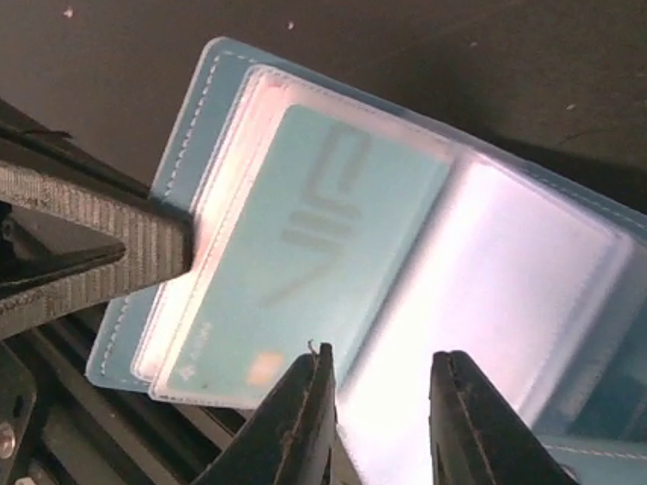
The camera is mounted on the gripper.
How far away along the pointing direction is the teal card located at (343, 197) from the gripper fingertips? Answer: about 5.9 centimetres
Sideways adjustment for the teal card? Answer: left 0.9 centimetres
